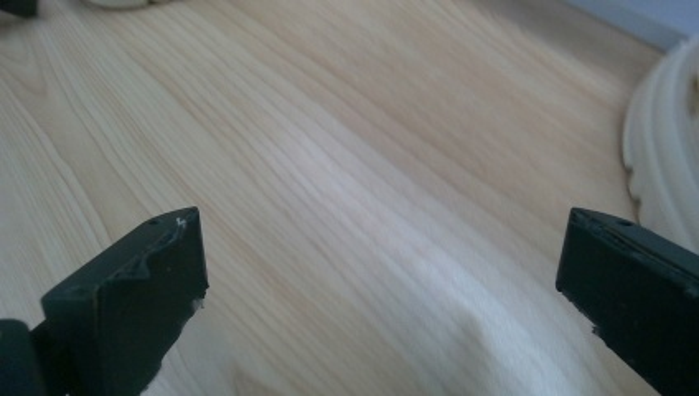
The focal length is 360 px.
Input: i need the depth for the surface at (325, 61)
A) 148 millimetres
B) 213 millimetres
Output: B
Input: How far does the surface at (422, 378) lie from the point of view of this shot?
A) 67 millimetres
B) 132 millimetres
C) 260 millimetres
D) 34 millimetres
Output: B
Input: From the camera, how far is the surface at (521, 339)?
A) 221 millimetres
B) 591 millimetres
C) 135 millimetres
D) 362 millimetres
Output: C
